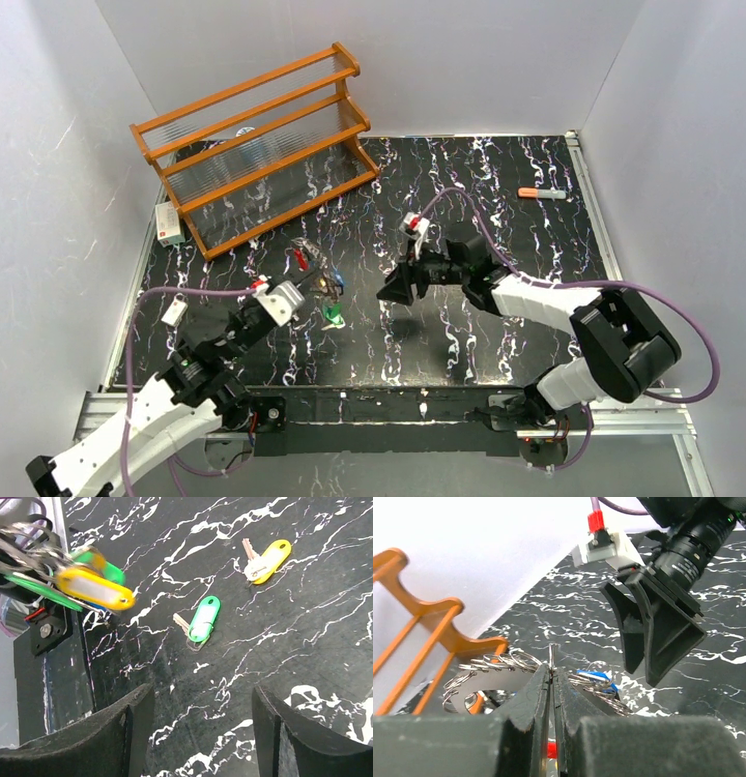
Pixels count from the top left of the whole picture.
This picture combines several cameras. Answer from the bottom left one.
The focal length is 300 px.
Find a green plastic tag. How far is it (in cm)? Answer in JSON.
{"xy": [203, 619], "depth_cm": 28.3}
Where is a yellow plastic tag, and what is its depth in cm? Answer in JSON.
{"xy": [269, 557], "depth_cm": 27.2}
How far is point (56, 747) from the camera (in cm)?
7.0
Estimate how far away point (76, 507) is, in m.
0.462
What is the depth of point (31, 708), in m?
0.371
